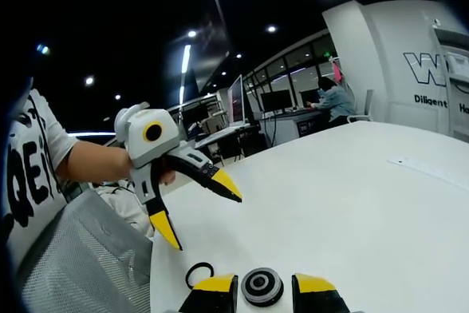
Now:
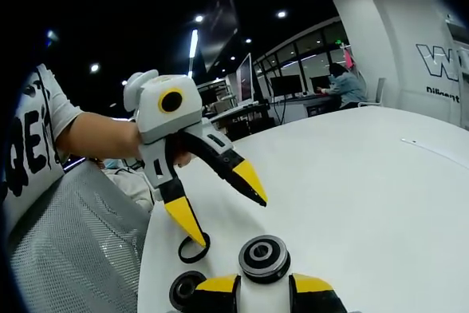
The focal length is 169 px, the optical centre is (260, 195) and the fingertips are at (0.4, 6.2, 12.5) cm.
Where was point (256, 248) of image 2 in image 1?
[255, 279]
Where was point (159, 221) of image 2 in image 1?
[160, 246]
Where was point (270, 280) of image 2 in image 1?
[268, 304]
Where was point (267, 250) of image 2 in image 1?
[264, 281]
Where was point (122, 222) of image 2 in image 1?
[125, 249]
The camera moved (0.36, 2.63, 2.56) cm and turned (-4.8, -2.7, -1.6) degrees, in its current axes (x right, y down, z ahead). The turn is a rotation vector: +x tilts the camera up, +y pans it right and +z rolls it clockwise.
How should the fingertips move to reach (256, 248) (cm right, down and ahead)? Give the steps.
Same point in image 1: (255, 279)
Lens distortion: too large to triangulate
Estimated depth ≈ 13.7 cm
Right of the camera = (x - centre x) · depth / focal length = (256 - 260) · 13.7 / 169 = -0.3 cm
Down from the camera = (y - centre y) · depth / focal length = (248 - 195) · 13.7 / 169 = 4.3 cm
From the fingertips = (right, down, depth) - fingertips = (-0.3, 4.3, 13.7) - (0.4, 6.2, 12.5) = (-0.7, -1.9, 1.2) cm
Between the fingers? maybe
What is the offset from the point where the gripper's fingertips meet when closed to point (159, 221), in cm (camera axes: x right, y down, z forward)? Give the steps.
Same point in image 1: (160, 246)
Lens distortion: too large to triangulate
Estimated depth ≈ 25.6 cm
Right of the camera ≈ -17.6 cm
Down from the camera ≈ 4.5 cm
From the fingertips = (right, down, depth) - fingertips = (-17.6, 4.5, 25.6) - (0.4, 6.2, 12.5) = (-18.0, -1.7, 13.1) cm
Between the fingers? no
